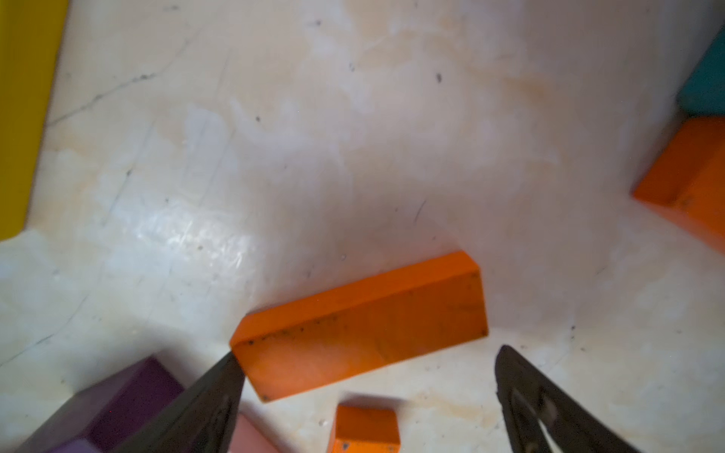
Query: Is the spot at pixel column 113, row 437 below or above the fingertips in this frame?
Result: Below.
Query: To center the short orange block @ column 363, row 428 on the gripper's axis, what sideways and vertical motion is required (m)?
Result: Right by 0.000 metres, then down by 0.035 metres.
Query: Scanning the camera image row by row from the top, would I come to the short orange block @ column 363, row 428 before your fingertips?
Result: No.
